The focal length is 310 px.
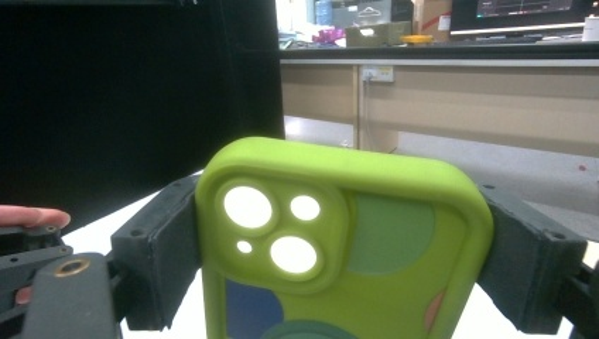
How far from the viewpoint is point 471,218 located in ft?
0.249

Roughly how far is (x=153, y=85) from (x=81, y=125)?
1.026ft

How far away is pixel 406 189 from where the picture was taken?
0.248 ft

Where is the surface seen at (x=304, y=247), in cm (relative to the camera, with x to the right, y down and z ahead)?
(0.1, 2.1, 8.4)

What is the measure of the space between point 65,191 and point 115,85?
39.8cm

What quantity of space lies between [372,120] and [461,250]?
1723mm

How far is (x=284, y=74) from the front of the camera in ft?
6.347

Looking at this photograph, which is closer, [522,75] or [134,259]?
[134,259]

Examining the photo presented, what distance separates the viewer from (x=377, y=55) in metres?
1.069

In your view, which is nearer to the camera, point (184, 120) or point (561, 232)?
point (561, 232)

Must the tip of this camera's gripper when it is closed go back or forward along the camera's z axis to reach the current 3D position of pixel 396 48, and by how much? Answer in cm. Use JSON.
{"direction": "forward", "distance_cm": 91.4}

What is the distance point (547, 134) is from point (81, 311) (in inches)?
65.18

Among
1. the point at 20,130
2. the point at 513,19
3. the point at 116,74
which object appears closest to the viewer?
the point at 20,130

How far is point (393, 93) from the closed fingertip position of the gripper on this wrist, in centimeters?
160.8

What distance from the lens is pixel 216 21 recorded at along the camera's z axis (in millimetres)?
1360

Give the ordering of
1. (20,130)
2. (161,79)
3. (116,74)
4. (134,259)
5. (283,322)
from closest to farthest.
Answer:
(134,259), (283,322), (20,130), (116,74), (161,79)

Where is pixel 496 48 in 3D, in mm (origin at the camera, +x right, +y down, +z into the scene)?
(587, -361, 907)

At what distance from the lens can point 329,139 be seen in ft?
8.183

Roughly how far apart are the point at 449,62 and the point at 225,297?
1.550 meters

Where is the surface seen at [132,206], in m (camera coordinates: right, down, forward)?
(-0.267, 0.059, 0.488)

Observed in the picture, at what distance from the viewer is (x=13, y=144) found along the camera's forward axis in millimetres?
881

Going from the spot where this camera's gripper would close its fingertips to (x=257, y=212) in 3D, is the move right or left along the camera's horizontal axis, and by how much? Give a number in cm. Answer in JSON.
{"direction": "left", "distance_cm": 2.0}

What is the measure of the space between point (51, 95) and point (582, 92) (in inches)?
72.89

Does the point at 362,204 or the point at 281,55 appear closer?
the point at 362,204

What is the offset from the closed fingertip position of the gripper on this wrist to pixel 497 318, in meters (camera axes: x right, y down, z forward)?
(0.165, 0.124, 0.154)

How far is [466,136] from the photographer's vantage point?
1.483 meters

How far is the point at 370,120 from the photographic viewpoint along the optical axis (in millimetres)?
1740
